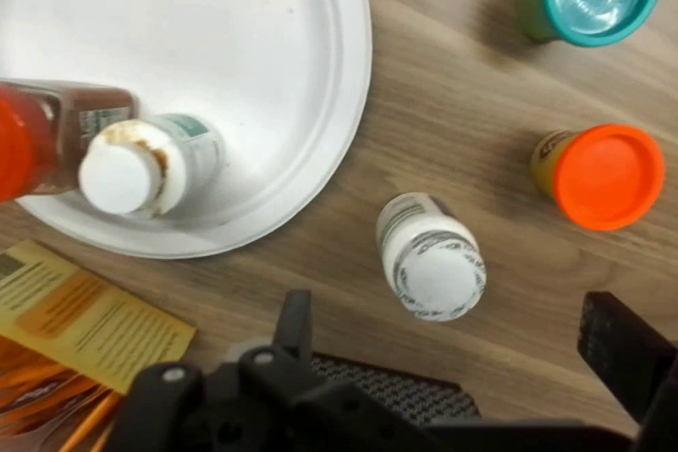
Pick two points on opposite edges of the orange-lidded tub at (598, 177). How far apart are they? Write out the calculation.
Real size ≈ 5.0 cm
Opposite edges: (591, 127), (606, 230)
Size in pixels = sqrt((606 - 591)^2 + (230 - 127)^2) = 104 px
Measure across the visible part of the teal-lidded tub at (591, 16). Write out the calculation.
Real size ≈ 5.7 cm
Opposite edges: (522, 18), (647, 18)
Size in pixels = 647 - 522 = 125 px
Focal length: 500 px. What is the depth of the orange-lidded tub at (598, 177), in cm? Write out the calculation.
Distance = focal length * real size / size in pixels = 500 * 5.0 / 104 = 24.0 cm
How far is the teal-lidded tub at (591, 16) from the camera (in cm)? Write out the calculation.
Distance = focal length * real size / size in pixels = 500 * 5.7 / 125 = 22.8 cm
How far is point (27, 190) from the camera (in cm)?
18.8
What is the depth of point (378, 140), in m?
0.288
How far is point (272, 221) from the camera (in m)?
0.280
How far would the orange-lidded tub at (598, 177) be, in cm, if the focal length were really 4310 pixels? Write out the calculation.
Distance = focal length * real size / size in pixels = 4310 * 5.0 / 104 = 207.2 cm
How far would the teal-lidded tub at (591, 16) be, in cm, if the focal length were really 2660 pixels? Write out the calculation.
Distance = focal length * real size / size in pixels = 2660 * 5.7 / 125 = 121.3 cm
